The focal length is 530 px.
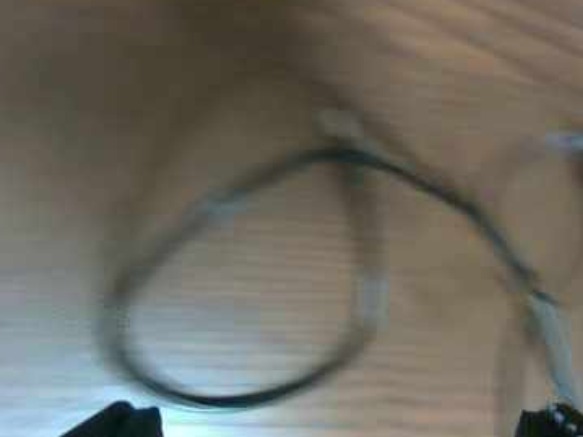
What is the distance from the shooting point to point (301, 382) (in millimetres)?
222

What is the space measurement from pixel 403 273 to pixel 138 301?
113 millimetres

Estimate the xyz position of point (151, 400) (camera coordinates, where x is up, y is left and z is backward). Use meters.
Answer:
(-0.070, 0.053, -0.205)

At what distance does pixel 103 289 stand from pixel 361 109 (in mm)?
128

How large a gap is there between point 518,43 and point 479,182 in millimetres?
74

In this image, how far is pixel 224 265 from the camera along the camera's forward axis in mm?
214

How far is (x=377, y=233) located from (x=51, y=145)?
133mm

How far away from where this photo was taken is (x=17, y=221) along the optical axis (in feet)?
0.637

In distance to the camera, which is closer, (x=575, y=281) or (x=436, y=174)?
(x=436, y=174)

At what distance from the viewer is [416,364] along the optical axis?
0.238m

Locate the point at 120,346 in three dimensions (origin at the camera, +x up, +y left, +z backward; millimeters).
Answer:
(-49, 64, -203)

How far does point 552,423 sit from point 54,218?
0.175m

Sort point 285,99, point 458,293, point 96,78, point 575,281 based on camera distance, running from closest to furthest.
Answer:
point 96,78 → point 285,99 → point 458,293 → point 575,281

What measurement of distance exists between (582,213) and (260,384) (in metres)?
0.188

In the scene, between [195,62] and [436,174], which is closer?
[195,62]

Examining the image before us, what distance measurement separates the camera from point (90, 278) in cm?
20.0

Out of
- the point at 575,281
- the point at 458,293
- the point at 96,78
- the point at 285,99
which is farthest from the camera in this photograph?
the point at 575,281

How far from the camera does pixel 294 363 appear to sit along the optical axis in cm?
22.2

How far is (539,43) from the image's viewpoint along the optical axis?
10.25 inches

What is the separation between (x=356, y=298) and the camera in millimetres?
230

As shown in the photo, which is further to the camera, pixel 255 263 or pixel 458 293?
pixel 458 293

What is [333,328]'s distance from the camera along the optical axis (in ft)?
0.744

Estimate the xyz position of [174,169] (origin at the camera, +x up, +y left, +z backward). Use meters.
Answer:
(0.018, 0.044, -0.209)
